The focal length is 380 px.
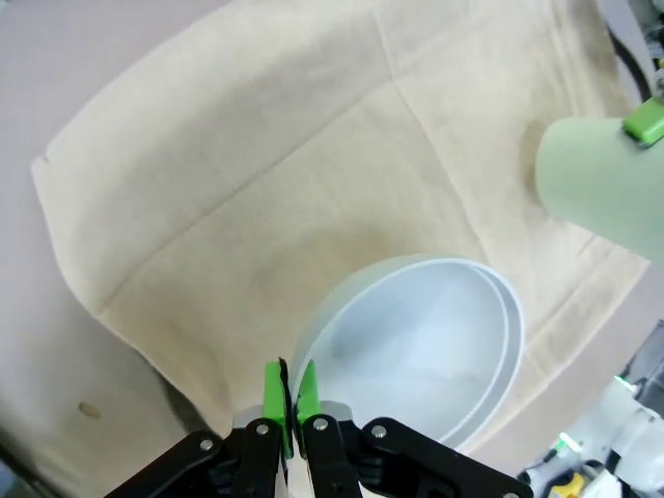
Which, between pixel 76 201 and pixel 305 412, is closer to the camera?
pixel 305 412

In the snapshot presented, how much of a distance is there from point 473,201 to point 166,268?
0.592 ft

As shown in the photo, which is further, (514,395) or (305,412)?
(514,395)

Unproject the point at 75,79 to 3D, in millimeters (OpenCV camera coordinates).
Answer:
(-135, -96, 157)

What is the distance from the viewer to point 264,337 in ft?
0.671

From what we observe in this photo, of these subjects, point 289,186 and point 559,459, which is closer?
point 289,186

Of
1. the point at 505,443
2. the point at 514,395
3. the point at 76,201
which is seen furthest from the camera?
the point at 505,443

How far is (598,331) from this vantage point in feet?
0.990

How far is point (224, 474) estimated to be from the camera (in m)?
0.092

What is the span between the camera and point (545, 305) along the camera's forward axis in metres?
0.253

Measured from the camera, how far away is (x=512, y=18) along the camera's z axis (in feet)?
0.621

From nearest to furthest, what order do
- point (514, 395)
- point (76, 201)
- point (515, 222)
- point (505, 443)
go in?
point (76, 201)
point (515, 222)
point (514, 395)
point (505, 443)

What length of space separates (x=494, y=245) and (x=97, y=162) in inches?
9.45

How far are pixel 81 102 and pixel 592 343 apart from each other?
0.460 m

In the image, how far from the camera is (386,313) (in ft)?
0.526

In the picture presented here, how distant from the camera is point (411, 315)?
162 millimetres

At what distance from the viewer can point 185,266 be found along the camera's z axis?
7.13 inches

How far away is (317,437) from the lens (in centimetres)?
9.6

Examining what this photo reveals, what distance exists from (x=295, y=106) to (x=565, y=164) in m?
0.156

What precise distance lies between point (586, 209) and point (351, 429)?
0.175m

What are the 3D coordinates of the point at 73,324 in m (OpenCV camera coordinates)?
(-0.150, 0.041, 0.189)

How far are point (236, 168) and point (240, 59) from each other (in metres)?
0.056

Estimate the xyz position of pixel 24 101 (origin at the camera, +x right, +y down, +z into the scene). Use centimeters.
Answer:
(-16.9, -8.8, 15.1)
